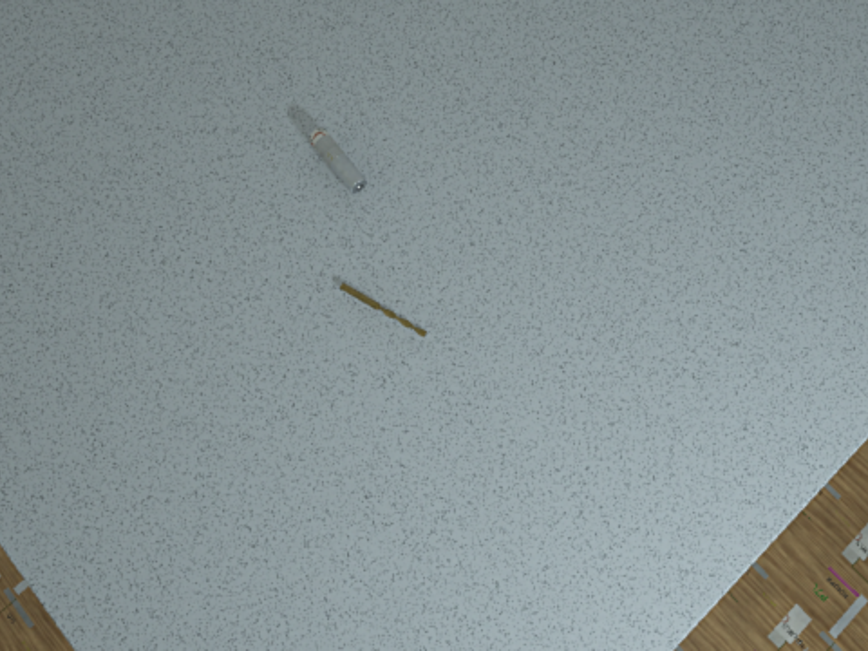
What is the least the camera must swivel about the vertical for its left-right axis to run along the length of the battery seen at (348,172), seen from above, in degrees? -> 52
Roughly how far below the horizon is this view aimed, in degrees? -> 76
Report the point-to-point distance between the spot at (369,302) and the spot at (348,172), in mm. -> 117
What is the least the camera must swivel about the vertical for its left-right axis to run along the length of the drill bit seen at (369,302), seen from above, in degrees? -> 31
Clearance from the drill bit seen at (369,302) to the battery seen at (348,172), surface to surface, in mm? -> 82
